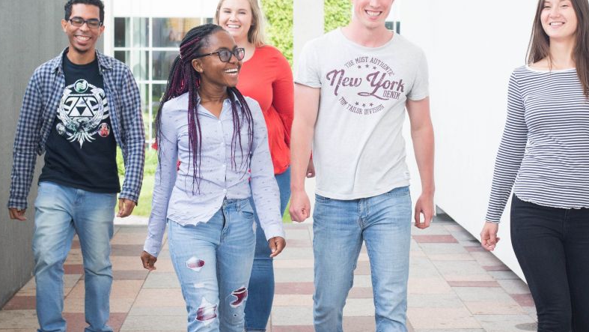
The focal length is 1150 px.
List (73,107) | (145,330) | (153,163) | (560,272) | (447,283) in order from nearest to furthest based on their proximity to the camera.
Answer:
1. (560,272)
2. (73,107)
3. (145,330)
4. (447,283)
5. (153,163)

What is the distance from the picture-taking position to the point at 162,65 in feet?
94.9

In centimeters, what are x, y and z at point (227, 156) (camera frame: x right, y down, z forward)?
(-26, -4, 452)

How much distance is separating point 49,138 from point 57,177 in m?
0.20

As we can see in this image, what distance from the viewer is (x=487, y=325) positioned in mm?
6656

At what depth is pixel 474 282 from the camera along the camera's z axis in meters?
7.97

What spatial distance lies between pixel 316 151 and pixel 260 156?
0.24 meters

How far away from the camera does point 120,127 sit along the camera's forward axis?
18.4 feet

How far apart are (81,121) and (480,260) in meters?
4.26

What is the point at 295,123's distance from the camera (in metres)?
4.72

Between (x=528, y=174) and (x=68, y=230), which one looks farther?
(x=68, y=230)

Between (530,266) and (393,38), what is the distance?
1066 mm

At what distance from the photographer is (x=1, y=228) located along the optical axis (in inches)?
274

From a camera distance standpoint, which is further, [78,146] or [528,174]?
[78,146]

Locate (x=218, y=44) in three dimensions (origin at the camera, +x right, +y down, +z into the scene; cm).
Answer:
(-30, -48, 453)

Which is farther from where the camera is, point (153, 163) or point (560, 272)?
point (153, 163)

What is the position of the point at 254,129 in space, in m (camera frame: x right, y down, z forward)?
(-0.16, -0.15, 4.63)

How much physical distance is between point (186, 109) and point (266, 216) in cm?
54

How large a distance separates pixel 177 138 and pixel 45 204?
125 centimetres

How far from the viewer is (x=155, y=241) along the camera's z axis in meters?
4.48

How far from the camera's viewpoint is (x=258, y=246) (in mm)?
5419

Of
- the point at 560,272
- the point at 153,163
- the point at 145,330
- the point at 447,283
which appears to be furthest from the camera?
the point at 153,163

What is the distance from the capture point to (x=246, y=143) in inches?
180
